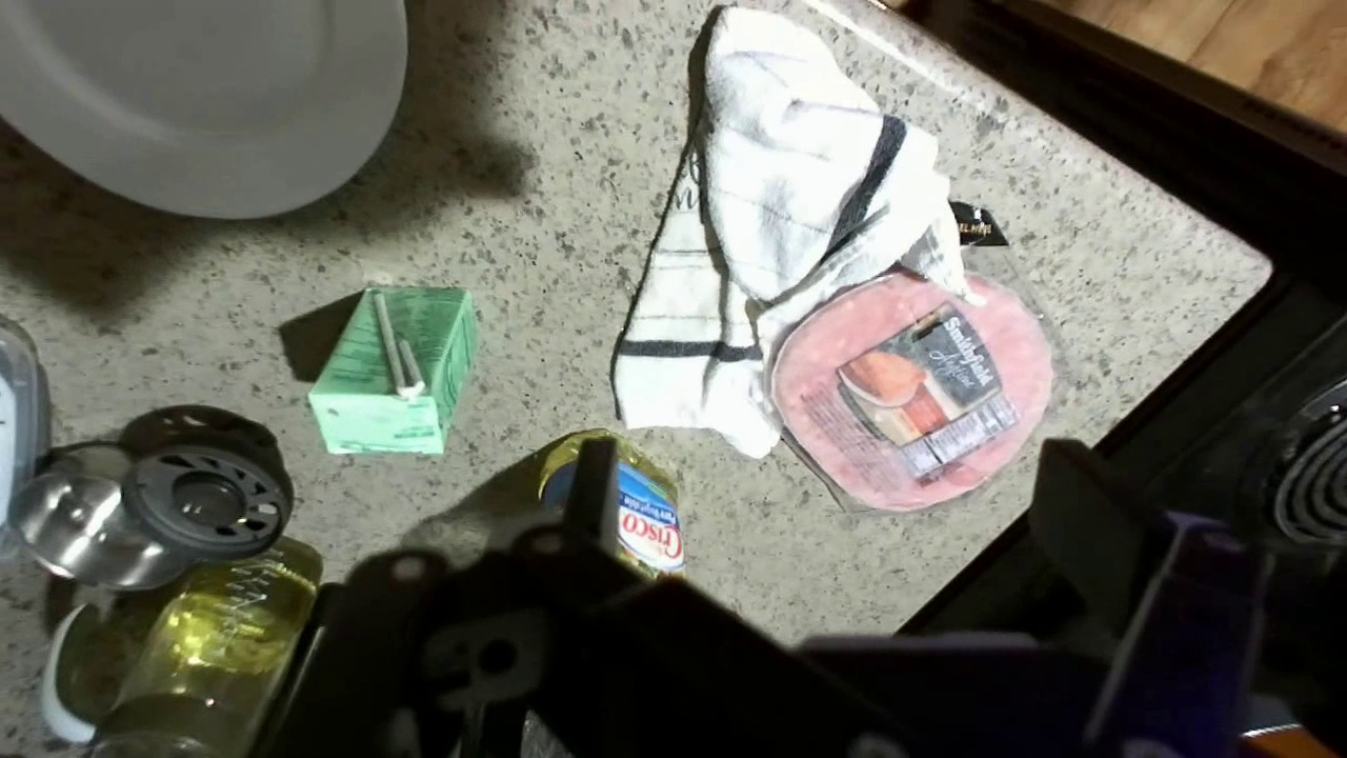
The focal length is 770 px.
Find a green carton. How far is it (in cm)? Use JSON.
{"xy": [394, 367], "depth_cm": 40.9}
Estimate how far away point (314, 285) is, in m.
0.48
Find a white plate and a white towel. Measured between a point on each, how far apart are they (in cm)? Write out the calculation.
White plate: pixel (210, 115), depth ~ 40.6 cm
White towel: pixel (800, 158), depth ~ 40.0 cm
Offset in the image plane ~ 31.0 cm
Depth offset = 40.6 - 40.0 = 0.6 cm
Distance = sqrt(offset in the image plane**2 + depth offset**2) = sqrt(31.0**2 + 0.6**2) = 31.0 cm
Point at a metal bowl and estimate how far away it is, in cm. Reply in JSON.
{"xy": [89, 517], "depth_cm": 51.8}
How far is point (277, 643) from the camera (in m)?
0.56
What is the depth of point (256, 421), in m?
0.54
